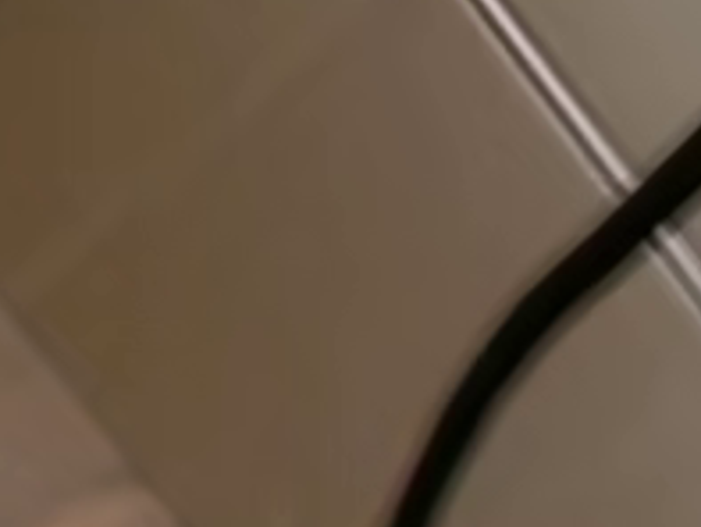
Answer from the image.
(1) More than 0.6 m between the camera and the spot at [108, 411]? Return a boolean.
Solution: True
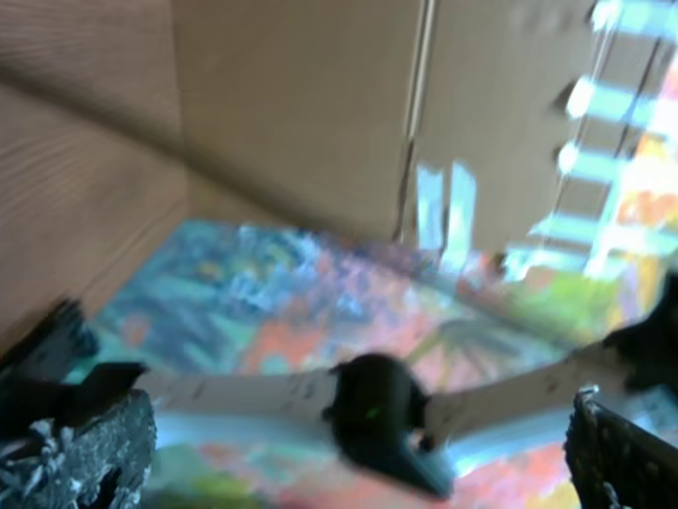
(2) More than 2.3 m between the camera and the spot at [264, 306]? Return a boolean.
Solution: False
